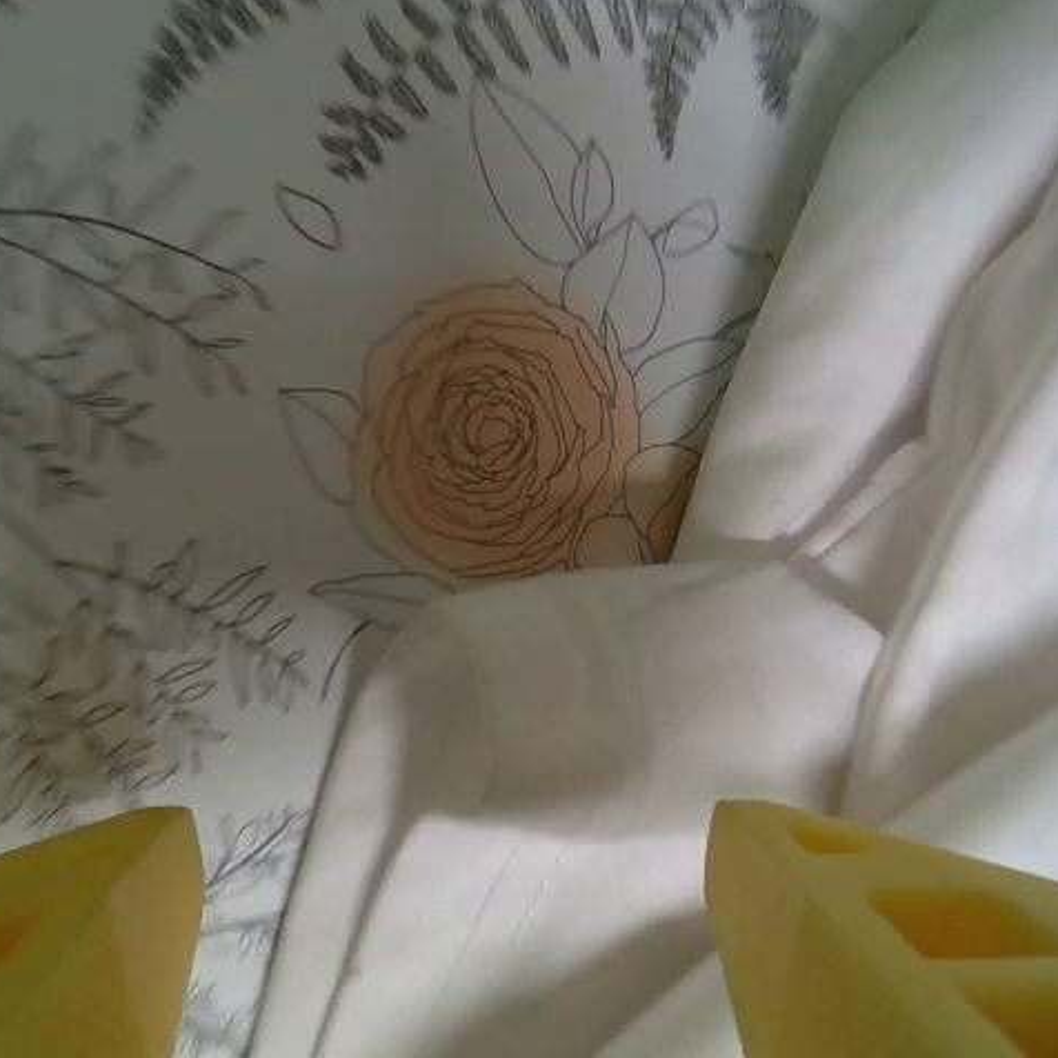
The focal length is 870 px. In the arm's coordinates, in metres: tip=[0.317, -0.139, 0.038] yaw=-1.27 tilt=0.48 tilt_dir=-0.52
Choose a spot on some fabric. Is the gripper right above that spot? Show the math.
Fabric: at (883, 634)
Going straight down, the gripper lands at: (389, 760)
Gap right in the picture: about 0.070 m
Gap up in the picture: about 0.014 m
Picture right, in the arm's axes = (cos(yaw), sin(yaw)) = (cos(-1.27), sin(-1.27)) = (0.296, -0.955)
Picture up, in the arm's axes = (-sin(yaw), cos(yaw)) = (0.955, 0.296)
Move = gap right * picture right + gap up * picture up = 0.070 * (0.296, -0.955) + 0.014 * (0.955, 0.296) = (0.034, -0.063) m
Goal = tip + move = (0.317, -0.139) + (0.034, -0.063) = (0.351, -0.202) m
Distance to move = sqrt(0.034^2 + (-0.063)^2) = 0.072 m
Lined up (within 0.02 m)? 0.072 >= 0.02, so no
